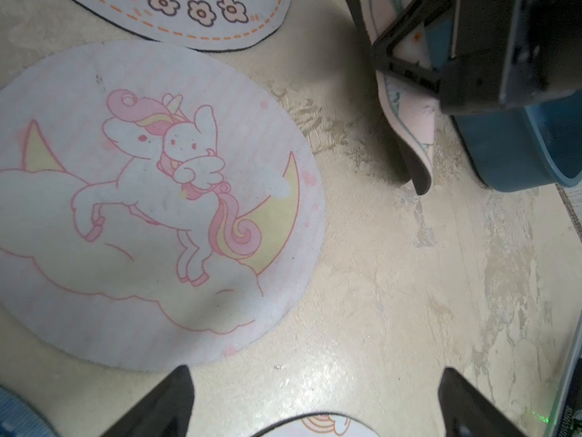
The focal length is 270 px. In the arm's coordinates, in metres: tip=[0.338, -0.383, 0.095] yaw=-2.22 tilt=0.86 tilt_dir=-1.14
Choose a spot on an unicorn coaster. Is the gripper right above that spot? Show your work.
Unicorn coaster: pixel (140, 205)
Spot straight below the gripper: (263, 352)
Gap right in the image ≈ -0.072 m
Gap up in the image ≈ 0.073 m
Image right, in the arm's axes = (cos(yaw), sin(yaw)) = (cos(-2.22), sin(-2.22)) = (-0.605, -0.797)
Image up, in the arm's axes = (-sin(yaw), cos(yaw)) = (0.797, -0.605)
Move = gap right × image right + gap up × image up = -0.072 × (-0.605, -0.797) + 0.073 × (0.797, -0.605) = (0.102, 0.013) m
Target = tip + move = (0.338, -0.383) + (0.102, 0.013) = (0.440, -0.370) m
Distance to move = √(0.102² + 0.013²) = 0.103 m
Lined up (within 0.02 m)? 0.103 ≥ 0.02, so no
